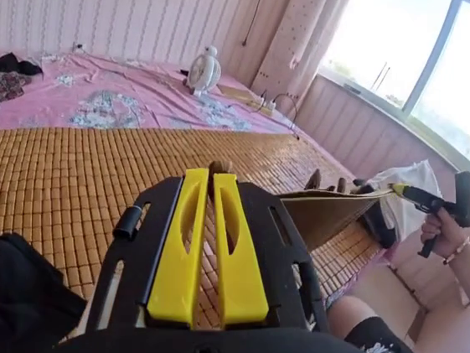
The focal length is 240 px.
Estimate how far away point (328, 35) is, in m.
1.699
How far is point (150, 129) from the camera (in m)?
0.963
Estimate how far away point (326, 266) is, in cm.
65.0
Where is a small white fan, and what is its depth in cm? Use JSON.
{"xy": [205, 70], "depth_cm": 137.0}
